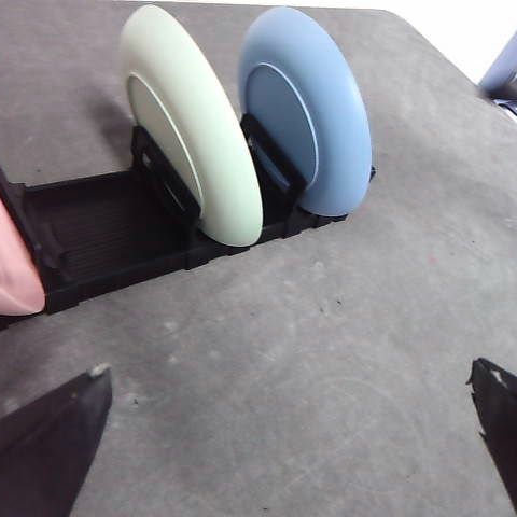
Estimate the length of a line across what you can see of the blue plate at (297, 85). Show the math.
Actual span ~ 17.6 cm
Opposite edges: (255, 20), (362, 197)
Span in the image = sqrt((362 - 255)**2 + (197 - 20)**2) = 207 px
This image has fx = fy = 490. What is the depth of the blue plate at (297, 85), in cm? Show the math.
Depth = focal length * actual span / span in the image = 490 * 17.6 / 207 = 41.7 cm
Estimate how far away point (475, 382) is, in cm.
12.1
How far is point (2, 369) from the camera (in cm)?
34.1
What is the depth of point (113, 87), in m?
0.57
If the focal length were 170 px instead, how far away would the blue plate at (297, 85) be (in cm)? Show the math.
Depth = focal length * actual span / span in the image = 170 * 17.6 / 207 = 14.5 cm
